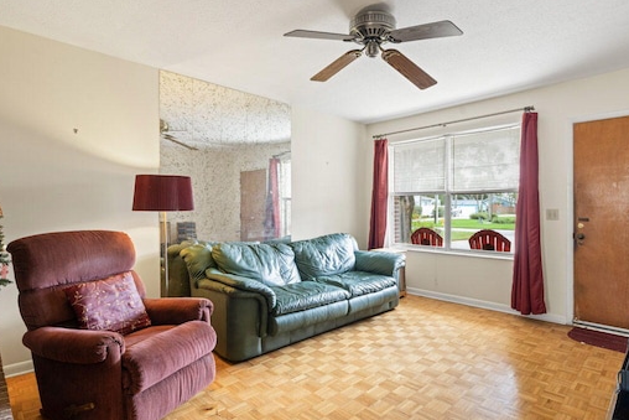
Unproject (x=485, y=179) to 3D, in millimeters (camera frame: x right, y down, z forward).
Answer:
(2090, -379, 4015)

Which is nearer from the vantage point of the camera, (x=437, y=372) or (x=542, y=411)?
(x=542, y=411)

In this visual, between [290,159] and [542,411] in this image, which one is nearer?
[542,411]

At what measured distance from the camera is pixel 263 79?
3494mm

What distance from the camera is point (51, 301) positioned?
2.15m

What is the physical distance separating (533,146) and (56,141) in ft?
14.5

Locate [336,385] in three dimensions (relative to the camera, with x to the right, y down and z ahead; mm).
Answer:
(160, 1210, 2412)

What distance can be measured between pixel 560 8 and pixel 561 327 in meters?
2.93

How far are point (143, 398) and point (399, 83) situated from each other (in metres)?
3.26

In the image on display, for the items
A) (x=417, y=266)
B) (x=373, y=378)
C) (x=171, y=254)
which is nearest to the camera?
(x=373, y=378)

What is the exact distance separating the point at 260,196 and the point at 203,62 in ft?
4.90

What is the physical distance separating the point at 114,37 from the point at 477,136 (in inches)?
151

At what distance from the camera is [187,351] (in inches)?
81.3

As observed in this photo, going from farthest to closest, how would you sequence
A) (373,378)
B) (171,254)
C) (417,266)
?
1. (417,266)
2. (171,254)
3. (373,378)

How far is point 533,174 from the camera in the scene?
138 inches

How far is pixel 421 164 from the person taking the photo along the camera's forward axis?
4704 mm

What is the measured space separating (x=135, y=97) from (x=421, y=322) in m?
3.53

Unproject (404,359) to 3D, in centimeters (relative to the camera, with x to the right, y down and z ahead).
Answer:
(73, 120, 277)

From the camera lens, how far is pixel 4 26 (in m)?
2.59

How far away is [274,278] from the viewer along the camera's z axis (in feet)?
11.4

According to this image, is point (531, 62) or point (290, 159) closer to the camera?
point (531, 62)

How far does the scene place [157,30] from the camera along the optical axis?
2.54 meters

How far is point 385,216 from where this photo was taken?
198 inches
